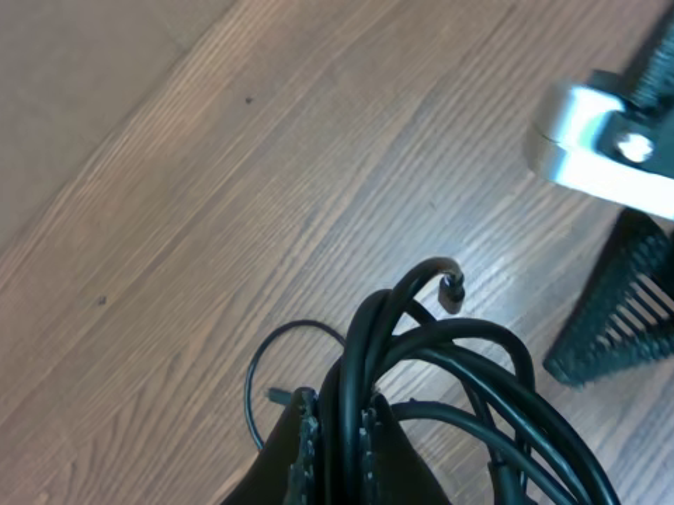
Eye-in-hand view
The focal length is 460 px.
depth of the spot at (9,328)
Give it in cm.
50.0 cm
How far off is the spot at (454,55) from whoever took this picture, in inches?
16.5 in
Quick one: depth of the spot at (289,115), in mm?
457 mm
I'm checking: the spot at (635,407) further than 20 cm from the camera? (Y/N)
Y
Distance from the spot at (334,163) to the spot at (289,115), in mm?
75 mm
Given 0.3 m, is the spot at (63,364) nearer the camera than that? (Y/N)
N
